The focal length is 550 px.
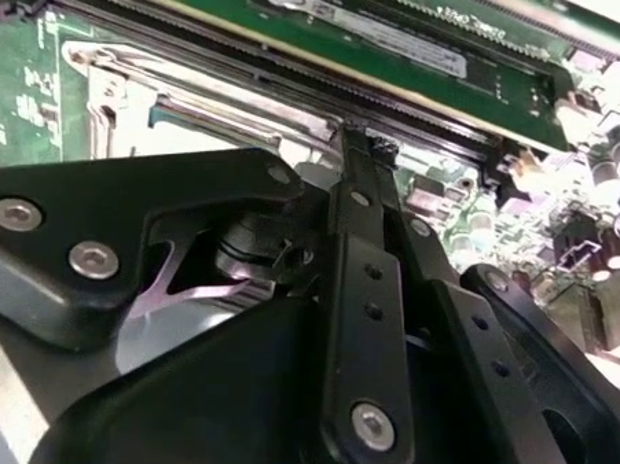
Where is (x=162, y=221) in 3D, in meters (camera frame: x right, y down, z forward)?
(-0.024, -0.002, 0.088)

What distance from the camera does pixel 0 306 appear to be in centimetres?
7.0

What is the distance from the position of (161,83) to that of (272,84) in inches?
1.34

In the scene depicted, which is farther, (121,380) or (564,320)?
(564,320)

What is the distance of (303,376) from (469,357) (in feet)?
0.086

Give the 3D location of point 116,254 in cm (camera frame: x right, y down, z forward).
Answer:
(-2.6, 0.3, 7.5)

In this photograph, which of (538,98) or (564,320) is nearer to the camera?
(538,98)

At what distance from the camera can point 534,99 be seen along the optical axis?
0.126m

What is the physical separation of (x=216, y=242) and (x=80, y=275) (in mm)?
41

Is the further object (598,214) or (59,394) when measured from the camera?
(598,214)

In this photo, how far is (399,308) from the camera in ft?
0.283

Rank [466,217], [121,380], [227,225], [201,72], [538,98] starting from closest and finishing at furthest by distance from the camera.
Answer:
[121,380] < [227,225] < [538,98] < [201,72] < [466,217]

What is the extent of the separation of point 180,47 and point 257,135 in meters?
0.034

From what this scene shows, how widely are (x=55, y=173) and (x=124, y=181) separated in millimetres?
10

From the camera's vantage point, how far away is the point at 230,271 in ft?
0.367

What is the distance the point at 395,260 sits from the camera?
9.9cm

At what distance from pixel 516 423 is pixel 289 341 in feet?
0.107

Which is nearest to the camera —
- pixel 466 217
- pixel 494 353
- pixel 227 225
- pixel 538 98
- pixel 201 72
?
pixel 494 353

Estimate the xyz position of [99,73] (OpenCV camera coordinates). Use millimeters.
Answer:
(-62, -47, 158)

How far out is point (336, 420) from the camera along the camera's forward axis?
0.062m

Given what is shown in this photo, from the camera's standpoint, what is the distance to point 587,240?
167 mm

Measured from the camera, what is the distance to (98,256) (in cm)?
7.3

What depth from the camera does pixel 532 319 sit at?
0.111 metres
